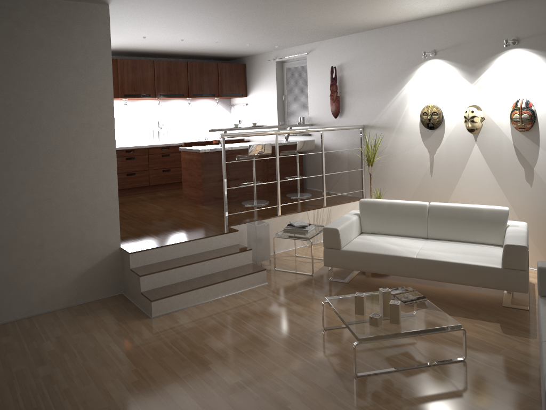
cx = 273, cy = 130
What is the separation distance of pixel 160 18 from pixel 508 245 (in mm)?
4076

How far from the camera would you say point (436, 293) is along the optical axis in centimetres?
430

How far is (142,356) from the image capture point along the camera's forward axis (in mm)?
3349

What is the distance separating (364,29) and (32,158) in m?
4.33

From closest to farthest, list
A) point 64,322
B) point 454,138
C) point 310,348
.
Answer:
point 310,348 → point 64,322 → point 454,138

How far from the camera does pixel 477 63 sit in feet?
17.1

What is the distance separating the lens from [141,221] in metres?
5.70

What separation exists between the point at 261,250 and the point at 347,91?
9.15 ft

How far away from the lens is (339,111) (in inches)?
272

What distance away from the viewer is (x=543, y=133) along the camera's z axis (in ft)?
15.4

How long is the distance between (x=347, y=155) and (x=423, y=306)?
11.8 feet

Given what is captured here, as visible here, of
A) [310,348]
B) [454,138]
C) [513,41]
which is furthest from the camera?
[454,138]

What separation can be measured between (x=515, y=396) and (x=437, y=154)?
3.25 meters

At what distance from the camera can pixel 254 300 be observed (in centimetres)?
429

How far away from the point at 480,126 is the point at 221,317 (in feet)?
11.2

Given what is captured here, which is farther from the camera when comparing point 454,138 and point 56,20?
point 454,138

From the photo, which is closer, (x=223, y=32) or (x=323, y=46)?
(x=223, y=32)

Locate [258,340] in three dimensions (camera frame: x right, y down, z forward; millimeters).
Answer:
(-111, 1585, 3526)

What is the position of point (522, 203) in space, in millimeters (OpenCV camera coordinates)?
(2611, 761, 4879)

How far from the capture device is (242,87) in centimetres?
891

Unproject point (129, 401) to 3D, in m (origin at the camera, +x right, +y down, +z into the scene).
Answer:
(-0.87, 1.64, 2.82)

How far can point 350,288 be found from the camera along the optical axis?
449 centimetres

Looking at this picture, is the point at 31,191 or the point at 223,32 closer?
the point at 31,191
